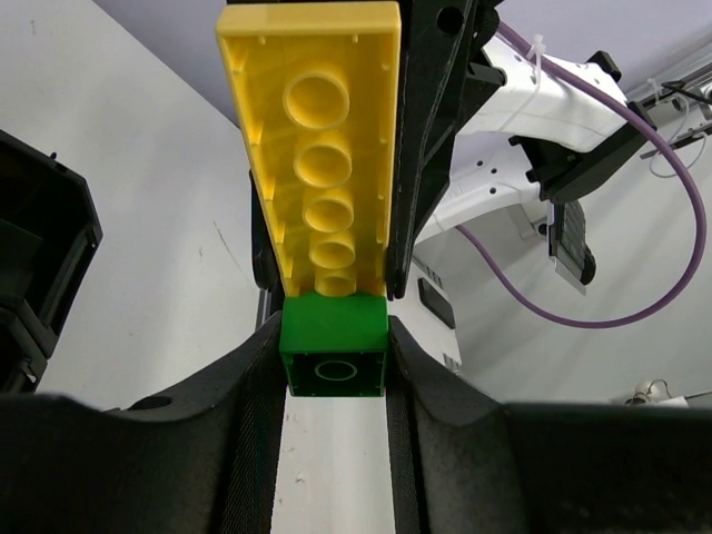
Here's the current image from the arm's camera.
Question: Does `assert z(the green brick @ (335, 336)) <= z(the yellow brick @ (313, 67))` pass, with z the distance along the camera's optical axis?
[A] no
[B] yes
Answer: A

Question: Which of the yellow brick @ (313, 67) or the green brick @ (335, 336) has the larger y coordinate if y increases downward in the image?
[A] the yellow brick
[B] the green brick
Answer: B

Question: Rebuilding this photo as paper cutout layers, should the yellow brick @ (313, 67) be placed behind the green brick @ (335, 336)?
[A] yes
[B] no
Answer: B

